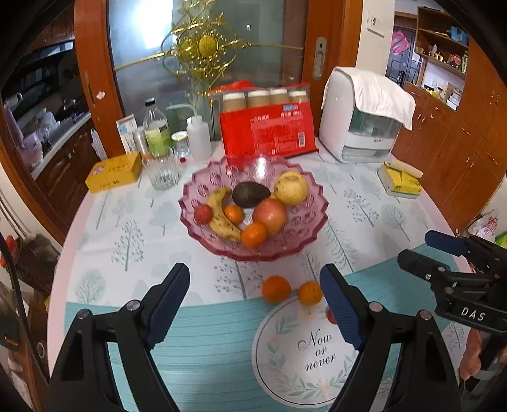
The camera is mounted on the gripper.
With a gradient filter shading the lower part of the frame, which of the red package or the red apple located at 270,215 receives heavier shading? the red apple
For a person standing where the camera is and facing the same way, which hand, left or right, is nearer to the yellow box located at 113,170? left
